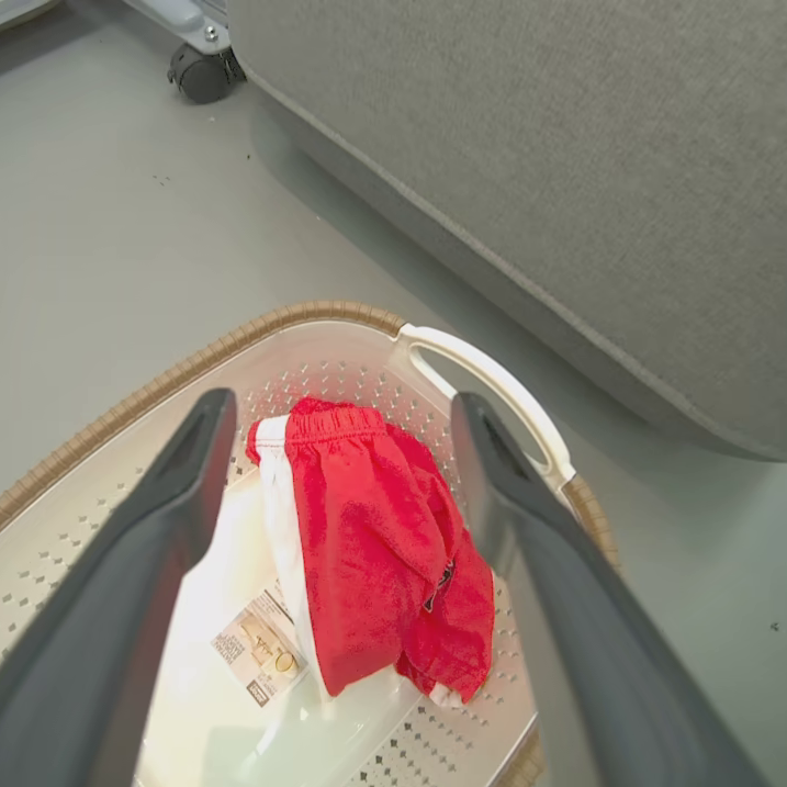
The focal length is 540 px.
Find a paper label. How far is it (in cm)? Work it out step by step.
Pixel: (257, 645)
Opposite edges: (243, 611), (294, 684)
Size in the image = √((294 - 243)² + (684 - 611)²) = 89 px
Actual size ≈ 5.8 cm
Depth = focal length × actual size / size in the image = 540 × 5.8 / 89 = 35.2 cm
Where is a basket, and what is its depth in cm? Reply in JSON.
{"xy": [330, 349], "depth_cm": 32.1}
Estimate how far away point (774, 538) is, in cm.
40.5
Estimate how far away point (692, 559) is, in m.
0.398
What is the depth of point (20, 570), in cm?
26.6
